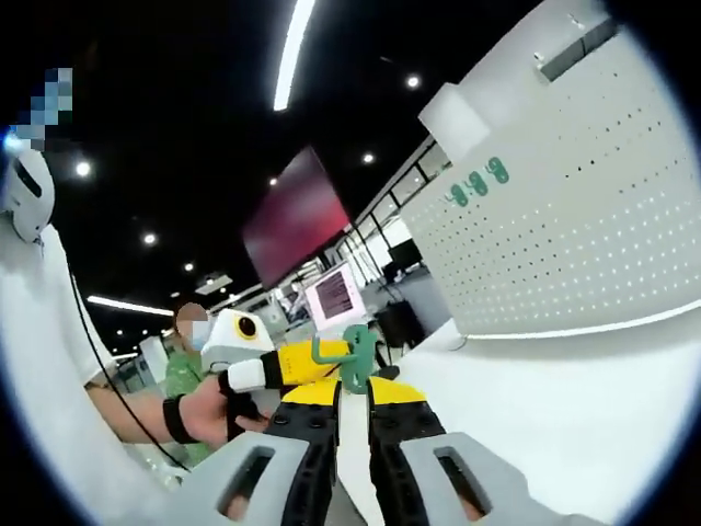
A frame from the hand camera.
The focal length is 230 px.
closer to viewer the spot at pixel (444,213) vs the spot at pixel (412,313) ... The spot at pixel (444,213)
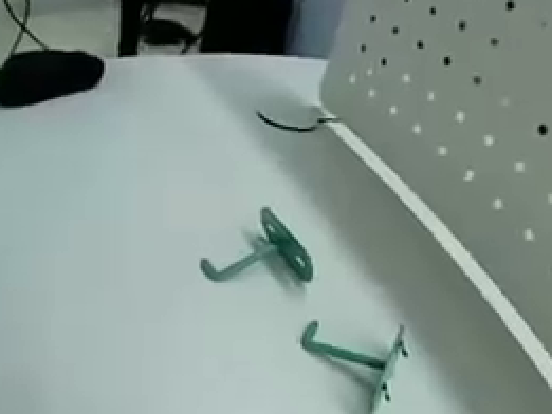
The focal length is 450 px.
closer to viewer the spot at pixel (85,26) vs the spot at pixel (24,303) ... The spot at pixel (24,303)
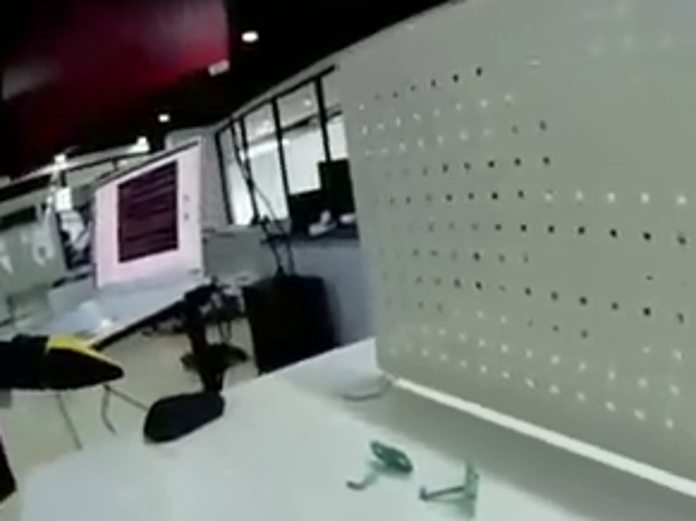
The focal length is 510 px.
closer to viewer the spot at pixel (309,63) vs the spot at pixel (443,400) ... The spot at pixel (443,400)
